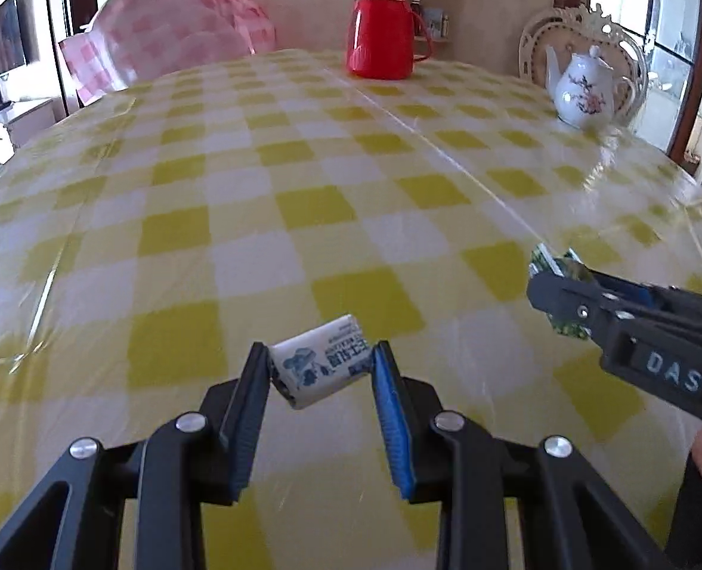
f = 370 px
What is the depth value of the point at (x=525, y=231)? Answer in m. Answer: About 0.293 m.
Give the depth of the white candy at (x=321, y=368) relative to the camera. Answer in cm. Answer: Roughly 11.7 cm.
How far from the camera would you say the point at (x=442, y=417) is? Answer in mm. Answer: Approximately 84 mm.
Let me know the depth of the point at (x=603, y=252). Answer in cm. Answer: The depth is 28.3 cm.
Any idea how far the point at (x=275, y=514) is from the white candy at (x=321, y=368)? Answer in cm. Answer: Roughly 7.5 cm in a straight line.
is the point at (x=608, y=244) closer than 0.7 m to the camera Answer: Yes.
